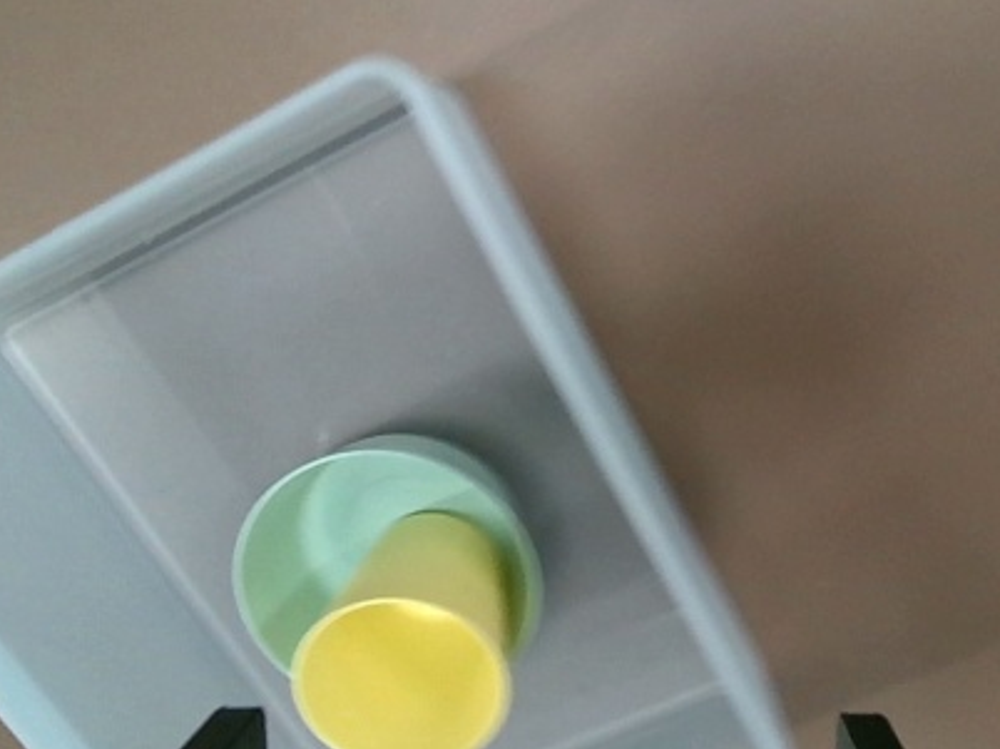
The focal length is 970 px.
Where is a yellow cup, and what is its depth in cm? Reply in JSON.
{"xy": [401, 670], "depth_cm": 30.2}
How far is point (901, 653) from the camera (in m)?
0.44
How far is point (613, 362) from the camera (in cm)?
39.6
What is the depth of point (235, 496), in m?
0.42
